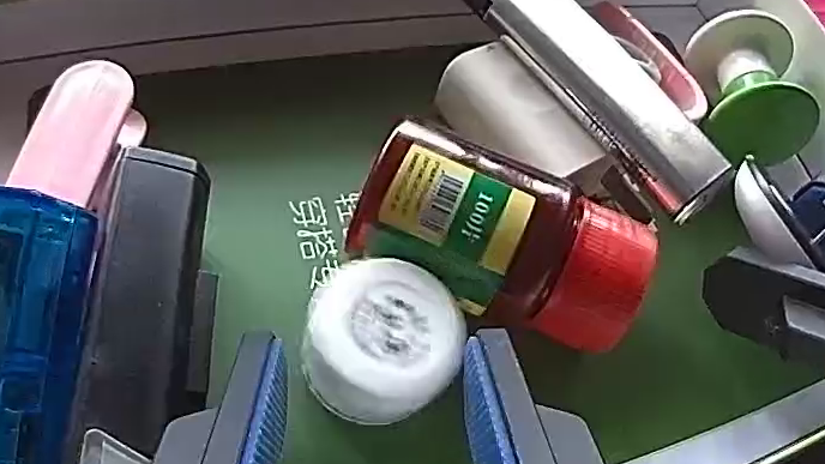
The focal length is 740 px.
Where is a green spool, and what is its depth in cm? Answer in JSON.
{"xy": [754, 80], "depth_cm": 17.4}
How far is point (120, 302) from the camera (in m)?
0.113
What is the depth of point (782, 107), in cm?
16.9
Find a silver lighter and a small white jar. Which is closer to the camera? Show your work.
Silver lighter: pixel (592, 80), depth ≈ 15.7 cm
Small white jar: pixel (383, 338), depth ≈ 12.4 cm
Compare the depths: 12.4 < 15.7
Closer to the camera: small white jar
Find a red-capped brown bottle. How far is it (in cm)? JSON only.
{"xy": [497, 236], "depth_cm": 13.0}
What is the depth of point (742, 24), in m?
0.182
